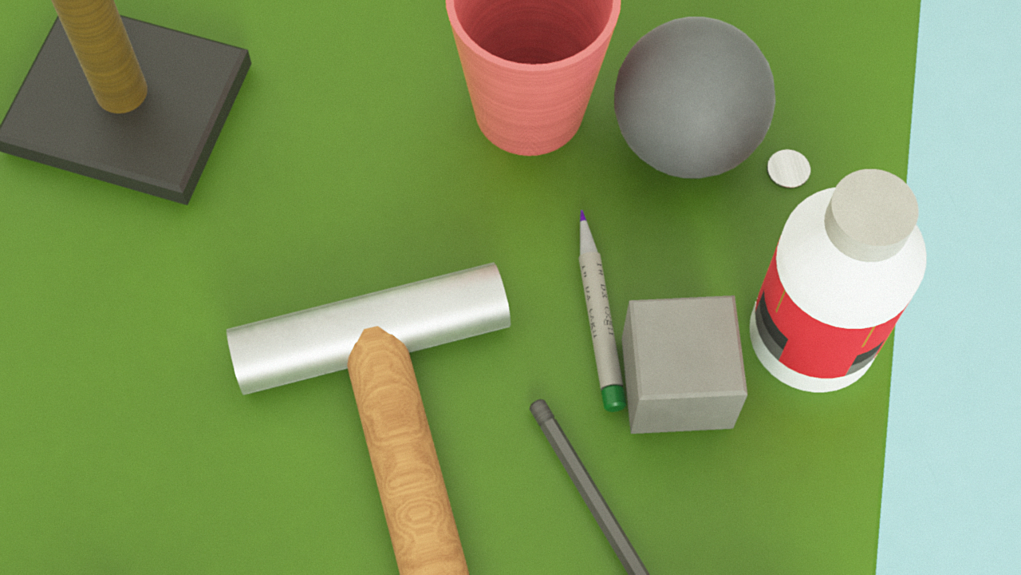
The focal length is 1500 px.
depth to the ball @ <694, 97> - 59.4 centimeters.
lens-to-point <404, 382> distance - 58.4 centimeters.
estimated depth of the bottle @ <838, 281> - 53.3 centimeters.
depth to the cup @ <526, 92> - 59.2 centimeters.
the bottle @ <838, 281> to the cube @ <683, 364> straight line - 7.0 centimeters.
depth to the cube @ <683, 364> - 56.9 centimeters.
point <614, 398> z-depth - 59.7 centimeters.
